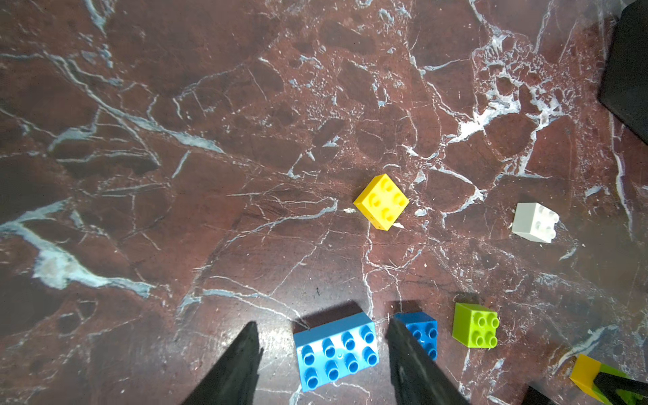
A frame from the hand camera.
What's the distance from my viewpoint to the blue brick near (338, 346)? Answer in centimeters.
17.3
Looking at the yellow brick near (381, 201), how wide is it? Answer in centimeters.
3.4
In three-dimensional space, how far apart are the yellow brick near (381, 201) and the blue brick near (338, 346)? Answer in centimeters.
11.0
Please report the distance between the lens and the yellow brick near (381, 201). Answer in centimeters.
18.2
